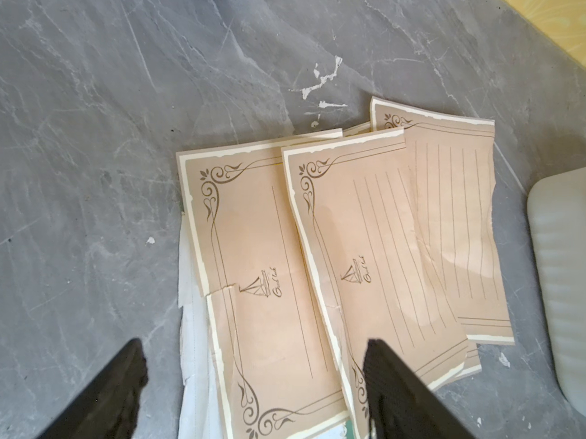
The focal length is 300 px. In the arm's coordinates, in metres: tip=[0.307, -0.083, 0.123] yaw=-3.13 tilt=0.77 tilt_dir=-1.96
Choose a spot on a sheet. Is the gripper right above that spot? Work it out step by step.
Sheet: at (346, 177)
Where the gripper would land: (192, 307)
Error right in the image ~ 0.109 m
Error up in the image ~ 0.084 m
Image right, in the arm's axes = (cos(yaw), sin(yaw)) = (cos(-3.13), sin(-3.13)) = (-1.000, -0.012)
Image up, in the arm's axes = (-sin(yaw), cos(yaw)) = (0.012, -1.000)
Move = error right * image right + error up * image up = 0.109 * (-1.000, -0.012) + 0.084 * (0.012, -1.000) = (-0.108, -0.085) m
New position = tip + move = (0.307, -0.083) + (-0.108, -0.085) = (0.199, -0.168) m
Distance to move = sqrt((-0.108)**2 + (-0.085)**2) = 0.137 m
Lined up (within 0.02 m)? 0.137 >= 0.02, so no
